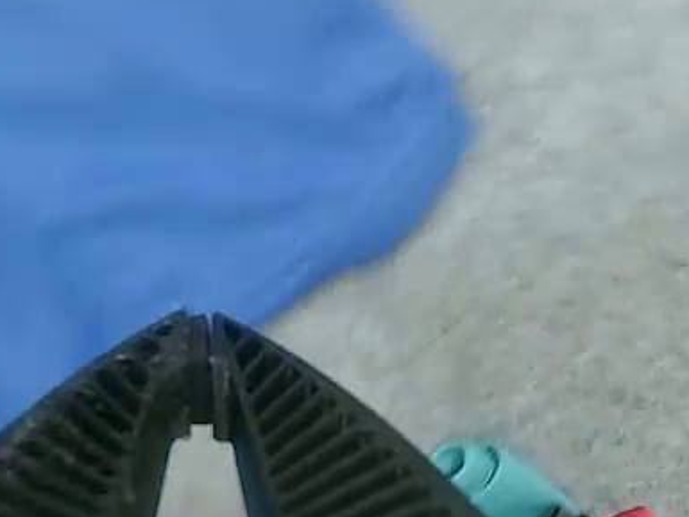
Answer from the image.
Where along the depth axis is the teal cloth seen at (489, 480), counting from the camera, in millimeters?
271 mm.

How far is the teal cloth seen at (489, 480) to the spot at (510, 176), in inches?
3.8 in.

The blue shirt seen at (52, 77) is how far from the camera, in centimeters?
21.4 cm.

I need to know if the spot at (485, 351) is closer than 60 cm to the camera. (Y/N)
Y.

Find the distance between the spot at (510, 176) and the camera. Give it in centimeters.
26.3 cm.

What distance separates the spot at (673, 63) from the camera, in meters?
0.272 m.

